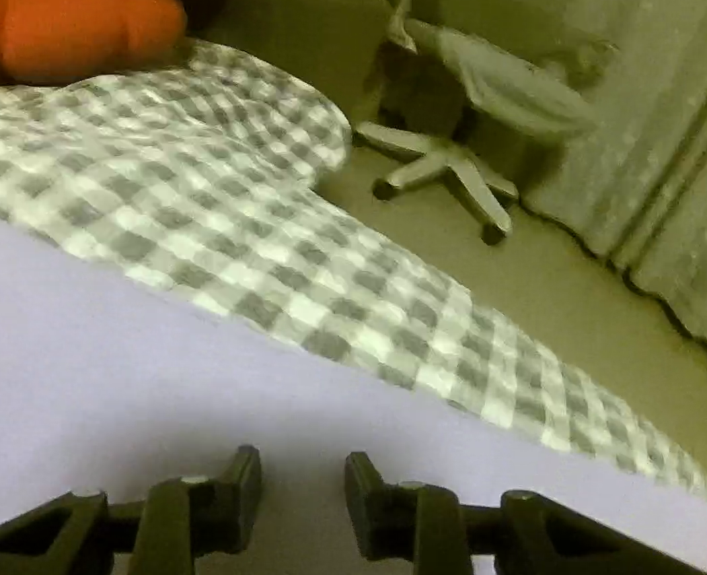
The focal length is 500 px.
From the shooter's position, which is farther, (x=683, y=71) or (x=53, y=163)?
(x=683, y=71)

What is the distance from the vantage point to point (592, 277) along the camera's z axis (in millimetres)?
1506

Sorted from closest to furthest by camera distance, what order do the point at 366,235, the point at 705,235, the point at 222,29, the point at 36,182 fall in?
the point at 36,182
the point at 366,235
the point at 222,29
the point at 705,235

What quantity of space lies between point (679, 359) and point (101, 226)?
1666 mm

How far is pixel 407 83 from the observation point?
1733mm

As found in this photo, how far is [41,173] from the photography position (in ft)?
0.75

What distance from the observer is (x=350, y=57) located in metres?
0.58

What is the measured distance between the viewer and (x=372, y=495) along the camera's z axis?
93 mm

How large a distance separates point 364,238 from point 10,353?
0.22 meters

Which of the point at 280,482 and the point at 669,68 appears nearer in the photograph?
the point at 280,482

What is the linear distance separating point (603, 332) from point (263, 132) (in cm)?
113.6

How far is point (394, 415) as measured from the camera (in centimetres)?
19.9

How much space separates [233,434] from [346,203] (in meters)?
1.09

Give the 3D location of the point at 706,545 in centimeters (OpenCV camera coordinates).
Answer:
(21.1, 13.8, 20.7)

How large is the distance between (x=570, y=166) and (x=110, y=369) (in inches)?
66.00

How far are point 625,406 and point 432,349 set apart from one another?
15.9 cm

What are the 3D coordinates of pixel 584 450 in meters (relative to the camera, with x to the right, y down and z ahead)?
(0.120, 0.079, 0.227)

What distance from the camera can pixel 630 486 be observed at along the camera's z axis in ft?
0.72

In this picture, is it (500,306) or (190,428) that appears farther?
(500,306)

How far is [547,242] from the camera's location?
5.113 feet

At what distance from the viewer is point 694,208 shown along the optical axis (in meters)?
1.35

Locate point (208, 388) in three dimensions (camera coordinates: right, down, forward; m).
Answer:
(-0.053, 0.036, 0.174)

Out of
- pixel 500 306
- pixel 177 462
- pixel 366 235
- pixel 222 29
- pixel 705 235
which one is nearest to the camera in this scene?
pixel 177 462
